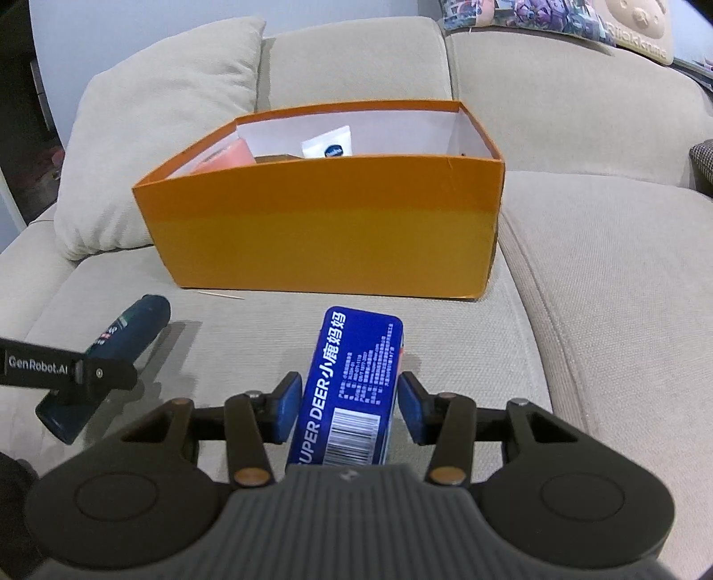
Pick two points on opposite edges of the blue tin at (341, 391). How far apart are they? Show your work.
True size ≈ 3.5 cm
Endpoints: (305, 385), (394, 401)
Size in pixels = √((394 − 305)² + (401 − 385)²) = 90 px
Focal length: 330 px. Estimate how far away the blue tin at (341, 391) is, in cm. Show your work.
Depth = focal length × true size ÷ size in pixels = 330 × 3.5 ÷ 90 = 12.8 cm
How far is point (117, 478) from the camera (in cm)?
4.7
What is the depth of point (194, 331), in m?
0.254
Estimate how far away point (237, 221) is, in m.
0.222
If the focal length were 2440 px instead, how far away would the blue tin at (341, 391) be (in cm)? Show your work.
Depth = focal length × true size ÷ size in pixels = 2440 × 3.5 ÷ 90 = 94.9 cm
